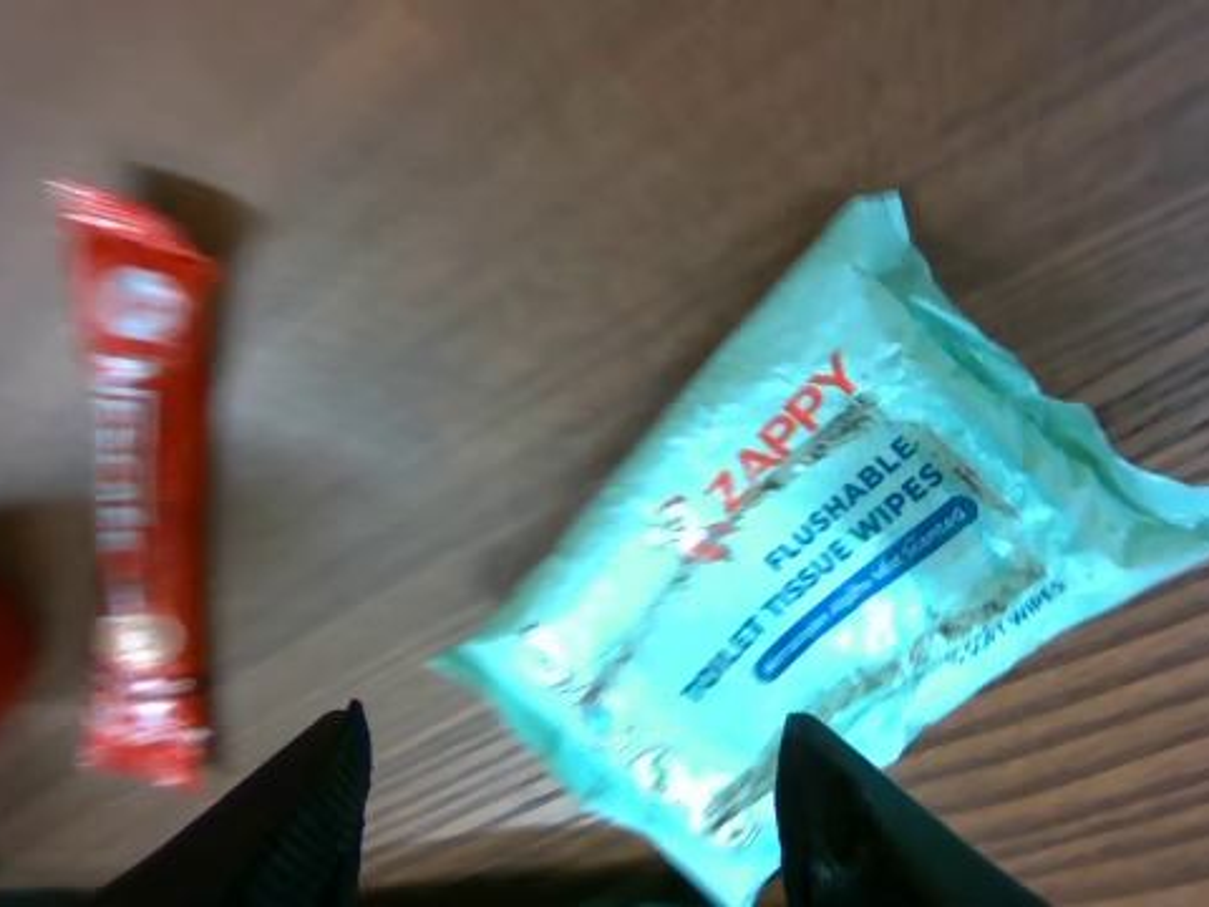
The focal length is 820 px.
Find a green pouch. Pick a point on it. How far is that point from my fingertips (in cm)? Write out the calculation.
Where the fingertips would meet: pixel (570, 751), depth ≈ 9.5 cm
Green pouch: pixel (872, 517), depth ≈ 13.4 cm
Ahead = object depth - fingertip depth = 13.4 - 9.5 = 3.9 cm
Right of the fingertips ≈ 5.0 cm
Down from the fingertips ≈ -2.4 cm
Distance = √(ahead² + right² + down²) = √(3.9² + 5.0² + (-2.4)²) = 6.8 cm
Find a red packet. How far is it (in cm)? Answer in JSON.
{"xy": [139, 275], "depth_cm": 17.1}
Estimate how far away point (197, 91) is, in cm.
16.9
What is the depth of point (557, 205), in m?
0.158
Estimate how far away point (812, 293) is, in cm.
13.3
